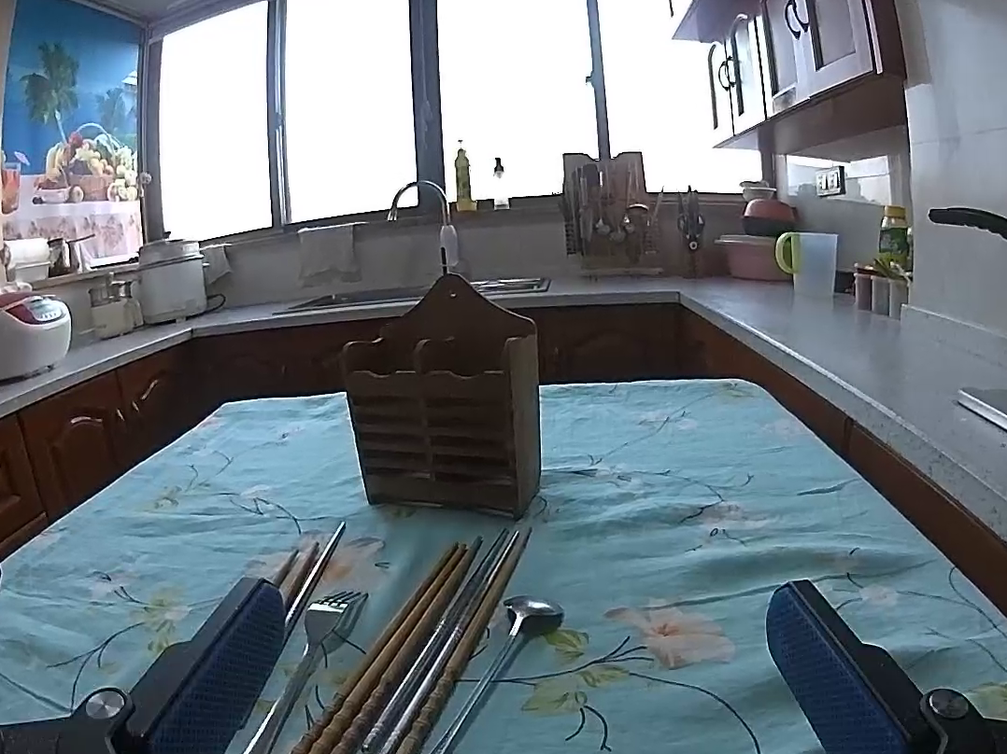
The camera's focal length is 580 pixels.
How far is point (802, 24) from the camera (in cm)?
92.3
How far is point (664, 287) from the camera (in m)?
1.485
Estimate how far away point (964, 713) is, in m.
0.054
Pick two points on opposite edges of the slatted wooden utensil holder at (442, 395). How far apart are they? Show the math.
Actual span: about 18.9 cm
Edge pixels: (438, 282), (445, 506)
Span in the image = sqrt((445 - 438)^2 + (506 - 282)^2) = 224 px
